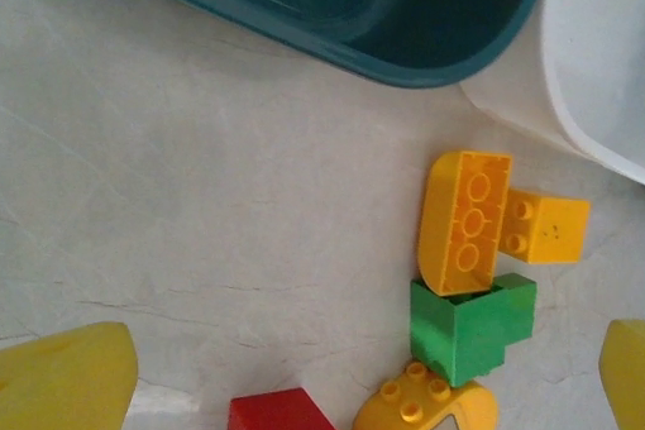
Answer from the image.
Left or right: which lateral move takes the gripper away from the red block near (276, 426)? right
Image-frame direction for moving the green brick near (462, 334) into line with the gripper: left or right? left
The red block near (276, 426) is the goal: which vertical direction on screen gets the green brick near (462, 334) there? down
